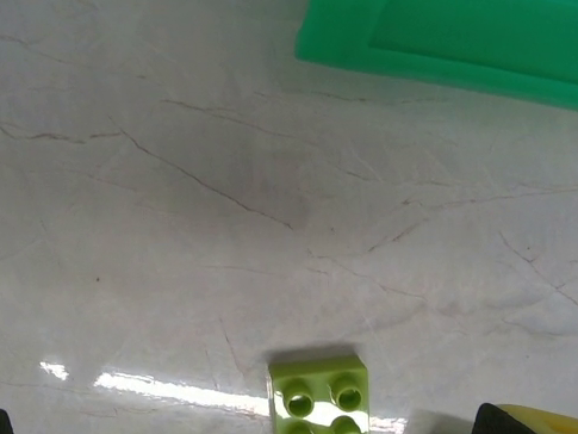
Question: distance from fingertips to the green bin at pixel (460,26)?
Answer: 101 millimetres

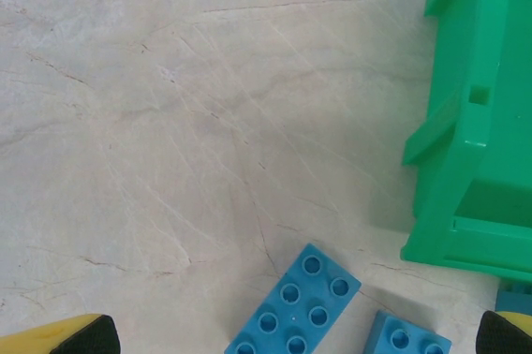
Question: distance from fingertips to the green bin at pixel (506,155)?
Answer: 164 millimetres

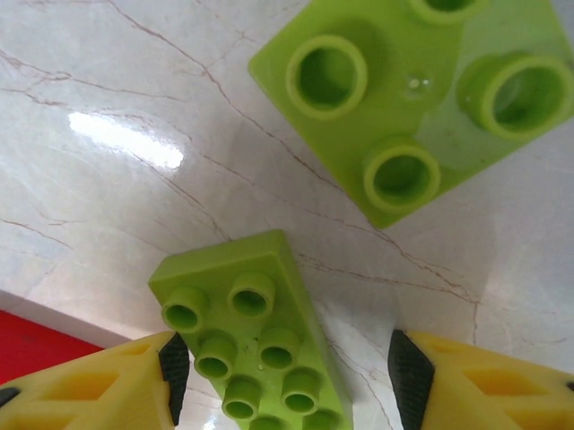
Question: distance from fingertips to the lime lego at pixel (261,340)?
Answer: 21 millimetres

